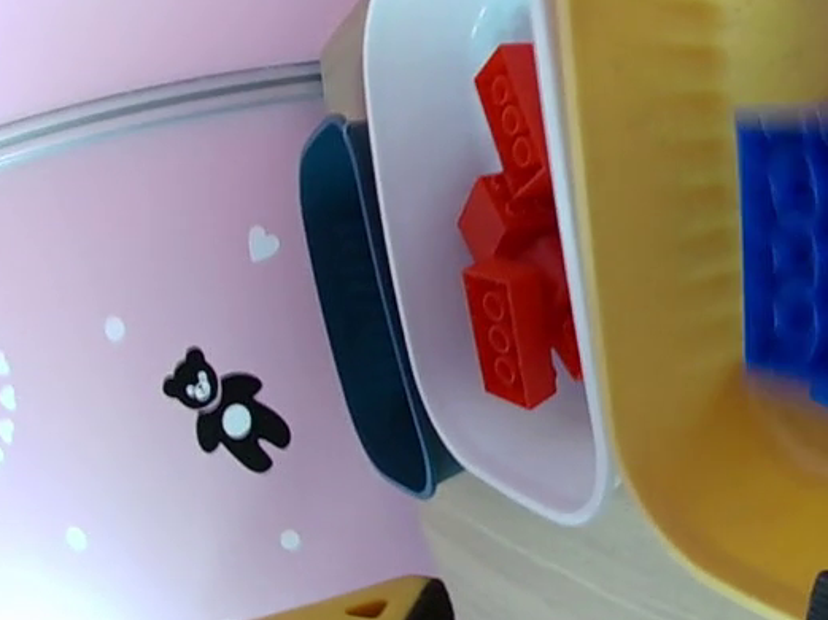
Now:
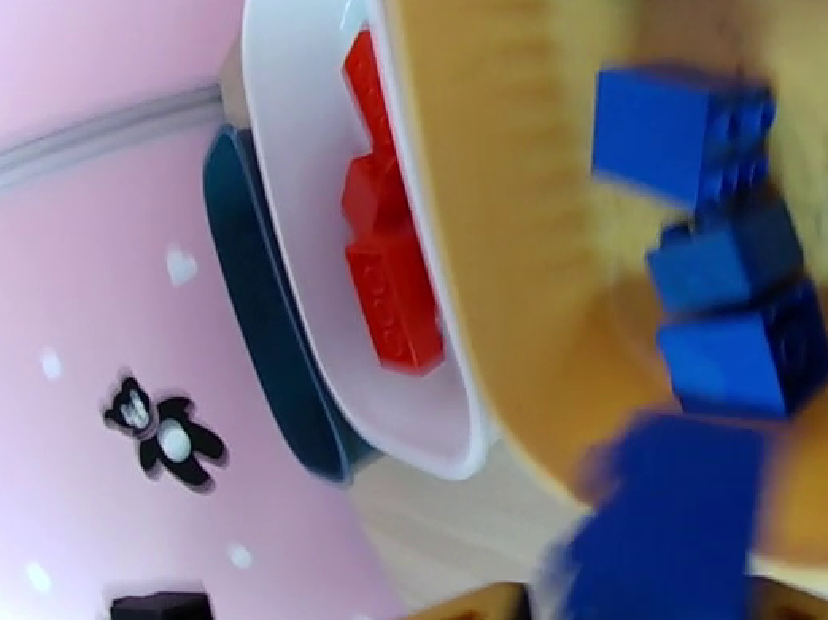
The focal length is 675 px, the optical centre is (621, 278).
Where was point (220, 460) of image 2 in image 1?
[284, 445]
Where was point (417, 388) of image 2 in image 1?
[524, 421]
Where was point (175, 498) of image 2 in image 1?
[230, 476]
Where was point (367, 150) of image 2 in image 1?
[497, 169]
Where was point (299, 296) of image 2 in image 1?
[404, 309]
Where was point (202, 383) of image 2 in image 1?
[272, 365]
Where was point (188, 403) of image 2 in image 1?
[255, 381]
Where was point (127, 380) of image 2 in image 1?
[193, 352]
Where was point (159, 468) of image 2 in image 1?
[217, 443]
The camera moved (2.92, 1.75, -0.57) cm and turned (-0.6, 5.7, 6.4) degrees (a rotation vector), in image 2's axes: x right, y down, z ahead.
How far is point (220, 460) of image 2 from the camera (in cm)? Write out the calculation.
Match in image 1: (284, 445)
Lens distortion: too large to triangulate
Depth by eye ~ 57.3 cm
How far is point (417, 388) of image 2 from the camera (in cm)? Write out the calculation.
Match in image 1: (524, 421)
Lens distortion: too large to triangulate
Depth by eye ~ 33.9 cm
